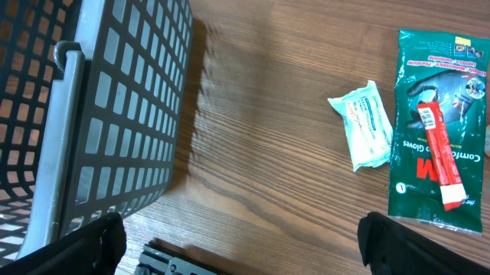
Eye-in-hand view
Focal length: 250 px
How far the fingers are from the small teal packet at (x=360, y=108)?
Approx. 32.5 centimetres
lateral offset of the red stick packet at (x=453, y=193) from the gripper fingers?
Right by 29.1 centimetres
Distance between end-effector fingertips and the grey basket at (x=106, y=159)?
Approx. 15.8 centimetres
